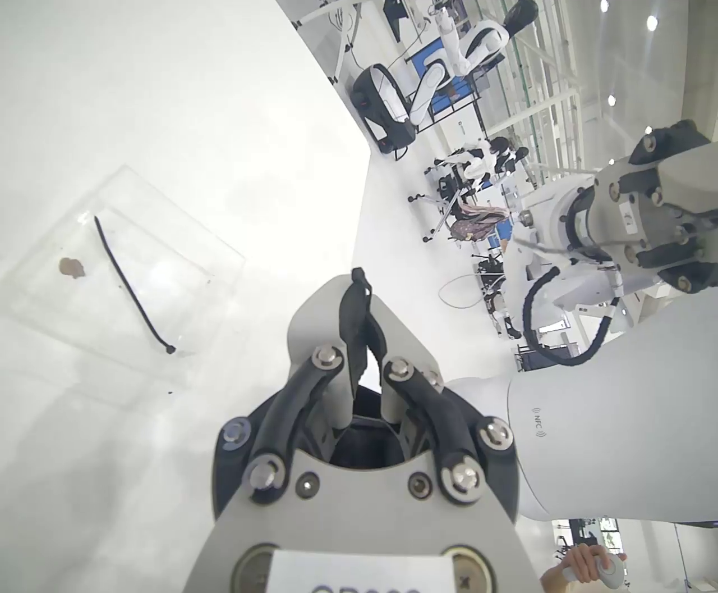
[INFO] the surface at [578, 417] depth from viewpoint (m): 0.33
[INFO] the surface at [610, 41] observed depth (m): 3.42
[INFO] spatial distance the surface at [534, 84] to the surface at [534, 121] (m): 0.59
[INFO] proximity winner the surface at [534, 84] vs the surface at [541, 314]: surface at [541, 314]
